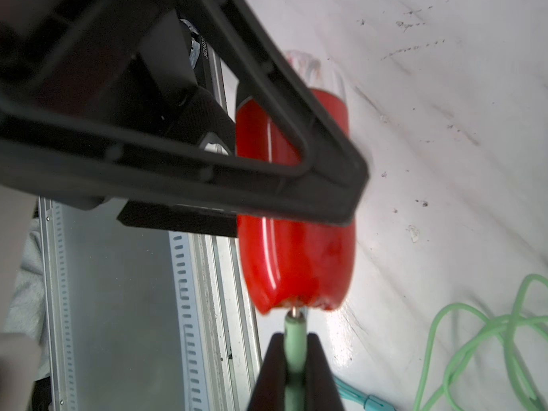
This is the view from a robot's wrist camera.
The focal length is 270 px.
Input: Which one's nearer, the light green plug located at (295, 327) or pixel (498, 343)? Tell me briefly.
Output: The light green plug located at (295, 327).
Input: What is the distance between the camera and pixel (201, 275)? (in m) Tell me briefly.
Output: Looks like 0.354m.
Input: what is distance between the light green plug located at (295, 327) and pixel (359, 301)
(in m) Tell me briefly.
Output: I get 0.184m.
Input: Depth to pixel (326, 335), please. (in m) Tell me briefly.
Output: Estimated at 0.257m.
Input: Along the viewing direction, how far away is pixel (402, 92)? (in m) Tell me briefly.
Output: That's 0.214m.
Input: How far is pixel (359, 301) from where the picture was taken? (in m) Tell me briefly.
Output: 0.238m.
Input: Which one is farther, camera-wise: pixel (409, 38) or pixel (182, 349)? Tell me briefly.
Output: That would be pixel (182, 349).
Input: How far from pixel (498, 343) is pixel (409, 38)? (in m) Tell me briefly.
Output: Roughly 0.228m.
